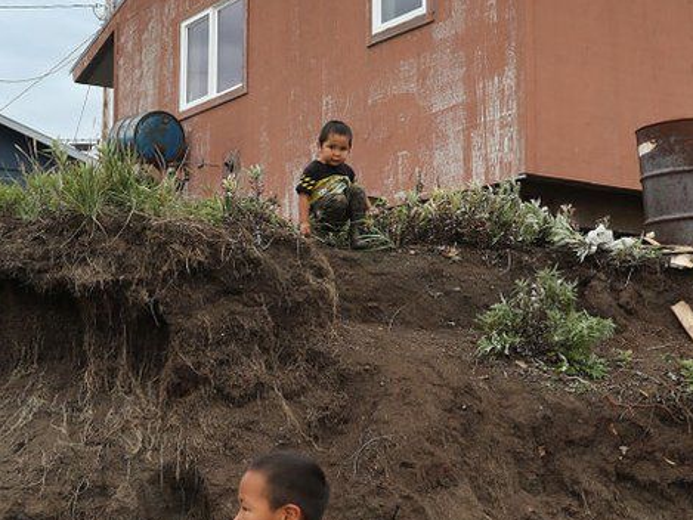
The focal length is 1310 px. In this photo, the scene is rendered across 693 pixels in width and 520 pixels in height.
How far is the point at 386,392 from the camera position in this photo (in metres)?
5.90

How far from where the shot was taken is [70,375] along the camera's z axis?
5.87 meters

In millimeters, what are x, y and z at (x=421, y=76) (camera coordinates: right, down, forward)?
(664, -1621, 11493)

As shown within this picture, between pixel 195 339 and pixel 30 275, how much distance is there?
0.79 metres

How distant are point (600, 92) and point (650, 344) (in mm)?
4181

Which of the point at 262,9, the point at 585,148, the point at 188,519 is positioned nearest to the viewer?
the point at 188,519

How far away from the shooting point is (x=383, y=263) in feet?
23.6

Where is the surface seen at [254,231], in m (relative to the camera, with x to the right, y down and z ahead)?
(-0.43, -0.14, 6.19)

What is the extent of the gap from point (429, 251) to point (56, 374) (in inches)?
95.3

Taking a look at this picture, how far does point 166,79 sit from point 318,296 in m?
10.0

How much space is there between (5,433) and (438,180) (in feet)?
20.6

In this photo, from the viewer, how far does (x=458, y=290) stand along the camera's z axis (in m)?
7.21

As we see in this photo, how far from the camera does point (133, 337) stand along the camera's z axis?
5911 millimetres

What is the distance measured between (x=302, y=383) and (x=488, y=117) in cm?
528

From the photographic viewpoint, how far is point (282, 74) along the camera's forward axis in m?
13.4

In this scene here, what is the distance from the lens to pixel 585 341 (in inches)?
261

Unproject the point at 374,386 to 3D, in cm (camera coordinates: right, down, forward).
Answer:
(13, 57, 594)

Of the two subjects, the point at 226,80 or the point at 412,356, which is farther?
the point at 226,80

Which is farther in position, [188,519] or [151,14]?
[151,14]

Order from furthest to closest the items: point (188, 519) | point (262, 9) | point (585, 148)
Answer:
point (262, 9), point (585, 148), point (188, 519)

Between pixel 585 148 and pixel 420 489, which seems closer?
pixel 420 489

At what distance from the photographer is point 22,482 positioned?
5241 millimetres

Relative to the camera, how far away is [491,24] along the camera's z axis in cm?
1069
